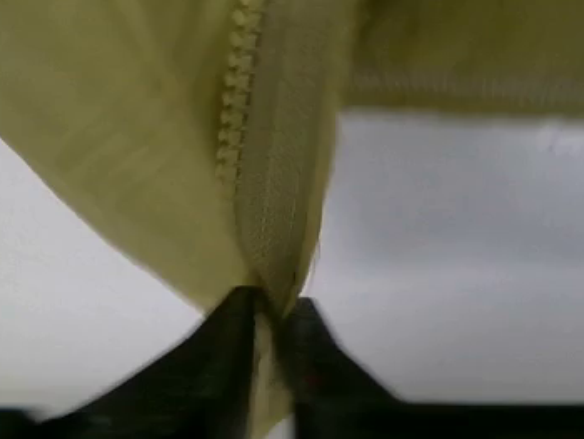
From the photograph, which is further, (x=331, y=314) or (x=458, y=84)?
(x=331, y=314)

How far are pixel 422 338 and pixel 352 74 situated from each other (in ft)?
0.374

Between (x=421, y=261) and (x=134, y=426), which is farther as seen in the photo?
(x=421, y=261)

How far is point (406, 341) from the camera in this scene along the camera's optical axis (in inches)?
10.01

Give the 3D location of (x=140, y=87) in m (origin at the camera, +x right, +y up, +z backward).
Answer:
(-0.044, 0.038, -0.190)

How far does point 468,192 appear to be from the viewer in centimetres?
21.5

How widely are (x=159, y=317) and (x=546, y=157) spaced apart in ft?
0.513

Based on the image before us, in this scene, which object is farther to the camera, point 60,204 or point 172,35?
point 60,204

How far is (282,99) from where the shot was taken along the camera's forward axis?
0.174 meters

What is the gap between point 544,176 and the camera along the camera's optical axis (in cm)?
20.9

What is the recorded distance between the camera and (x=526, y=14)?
17.6 cm

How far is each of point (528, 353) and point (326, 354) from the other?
17.3cm

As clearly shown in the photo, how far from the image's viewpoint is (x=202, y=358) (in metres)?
0.103

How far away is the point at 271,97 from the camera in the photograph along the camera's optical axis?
17.4 centimetres

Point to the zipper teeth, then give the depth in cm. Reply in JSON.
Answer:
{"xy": [254, 9], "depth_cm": 16.8}

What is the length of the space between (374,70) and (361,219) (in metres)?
0.057

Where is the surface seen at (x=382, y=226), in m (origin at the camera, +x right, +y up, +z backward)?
(0.031, -0.002, -0.227)

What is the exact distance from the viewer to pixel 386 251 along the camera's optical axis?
0.232 m
